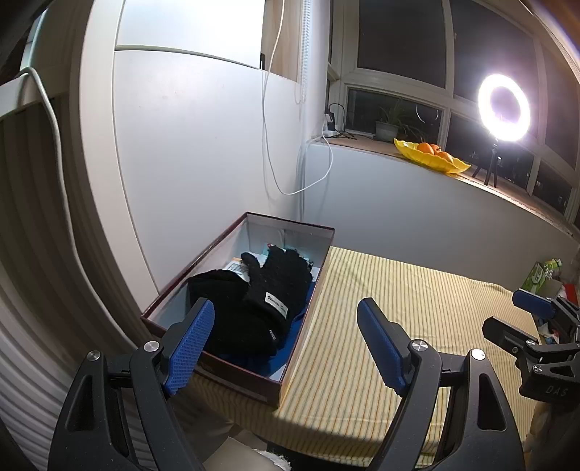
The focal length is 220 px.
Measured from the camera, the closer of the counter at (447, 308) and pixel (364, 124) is the counter at (447, 308).
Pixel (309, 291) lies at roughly 0.38 m from the camera.
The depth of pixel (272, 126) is 0.45 m.
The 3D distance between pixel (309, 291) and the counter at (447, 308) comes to 0.29 m.
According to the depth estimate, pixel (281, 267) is 0.36 m from the camera.
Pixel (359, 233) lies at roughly 0.77 m from the camera.
